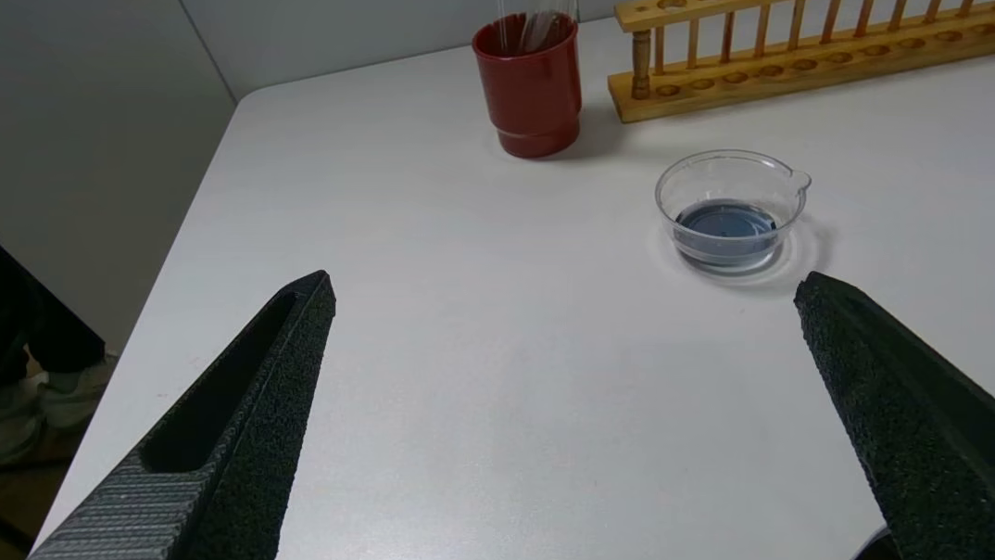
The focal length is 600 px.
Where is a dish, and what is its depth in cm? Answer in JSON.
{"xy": [731, 163], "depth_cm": 41.6}
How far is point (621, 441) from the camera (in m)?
0.306
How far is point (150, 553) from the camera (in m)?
0.066
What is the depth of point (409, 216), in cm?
46.7
